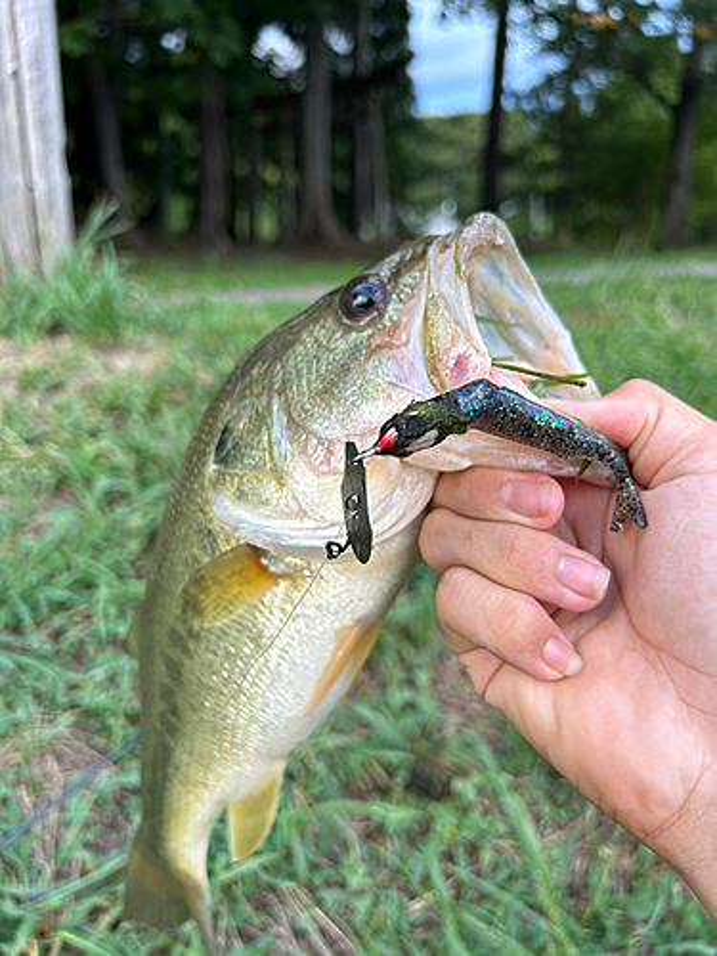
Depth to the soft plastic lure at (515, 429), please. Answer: Maybe 29.6cm.
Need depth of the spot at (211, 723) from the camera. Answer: Close to 39.2cm.
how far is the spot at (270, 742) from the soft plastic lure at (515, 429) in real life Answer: Best guess: 18.0cm.
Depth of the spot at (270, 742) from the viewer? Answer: Estimated at 39.2cm.
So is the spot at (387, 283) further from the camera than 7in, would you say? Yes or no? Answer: yes
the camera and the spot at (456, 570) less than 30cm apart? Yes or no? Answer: no
